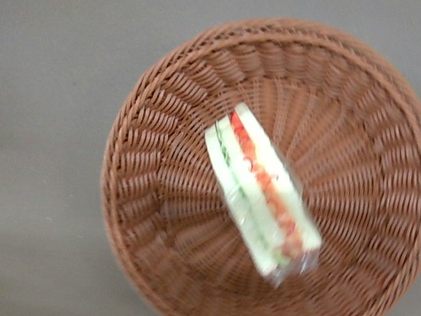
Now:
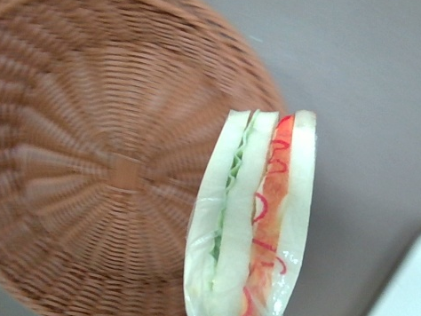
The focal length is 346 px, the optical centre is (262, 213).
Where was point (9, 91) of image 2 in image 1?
[149, 162]
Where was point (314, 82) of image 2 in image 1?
[404, 63]
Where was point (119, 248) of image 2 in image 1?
hidden
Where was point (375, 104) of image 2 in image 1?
out of view
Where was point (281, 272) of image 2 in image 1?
moved
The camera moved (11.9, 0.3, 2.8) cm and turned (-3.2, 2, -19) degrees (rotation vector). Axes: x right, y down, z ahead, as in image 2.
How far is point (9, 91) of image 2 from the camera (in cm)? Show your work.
Match in image 1: (149, 162)
Lens distortion: small
With the camera's turn undone = (149, 162) rotated by (3.2, -2, 19) degrees = (161, 105)
Shift in x = 161 - 9 = 152 px
Pixels from centre = 161 - 262 = -101 px
Depth = (focal length * move right - pixels from centre * move ahead) / shift = (346 * 11.9 - (-101) * 2.8) / 152 = (4117.4 - (-282.8)) / 152 = 4400.2 / 152 = 28.9 cm
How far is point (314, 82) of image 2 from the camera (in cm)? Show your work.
Match in image 1: (404, 63)
Lens distortion: small
With the camera's turn undone = (404, 63) rotated by (3.2, -2, 19) degrees = (437, 96)
Shift in x = 437 - 314 = 123 px
Pixels from centre = 437 - 262 = 175 px
Depth = (focal length * move right - pixels from centre * move ahead) / shift = (346 * 11.9 - 175 * 2.8) / 123 = (4117.4 - 490) / 123 = 3627.4 / 123 = 29.5 cm
